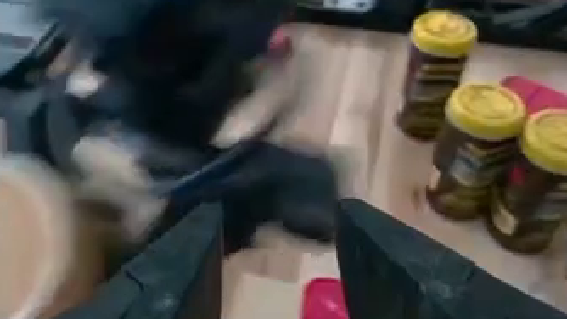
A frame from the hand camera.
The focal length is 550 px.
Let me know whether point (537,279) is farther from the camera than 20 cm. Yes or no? Yes
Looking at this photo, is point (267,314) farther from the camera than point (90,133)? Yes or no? Yes
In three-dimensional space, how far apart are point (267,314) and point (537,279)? 19.7 cm
